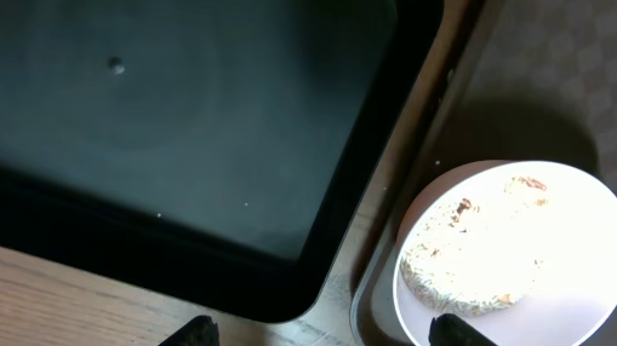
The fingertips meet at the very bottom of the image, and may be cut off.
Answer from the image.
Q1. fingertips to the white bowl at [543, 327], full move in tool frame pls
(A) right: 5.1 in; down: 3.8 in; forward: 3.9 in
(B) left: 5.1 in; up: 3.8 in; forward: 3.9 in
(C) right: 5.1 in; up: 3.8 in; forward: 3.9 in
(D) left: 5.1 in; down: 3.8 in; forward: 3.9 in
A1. (A)

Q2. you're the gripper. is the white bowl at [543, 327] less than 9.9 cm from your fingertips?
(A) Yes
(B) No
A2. (B)

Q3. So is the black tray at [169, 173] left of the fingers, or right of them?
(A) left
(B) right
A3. (A)

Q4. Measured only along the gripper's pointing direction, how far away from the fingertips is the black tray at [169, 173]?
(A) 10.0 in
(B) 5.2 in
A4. (B)

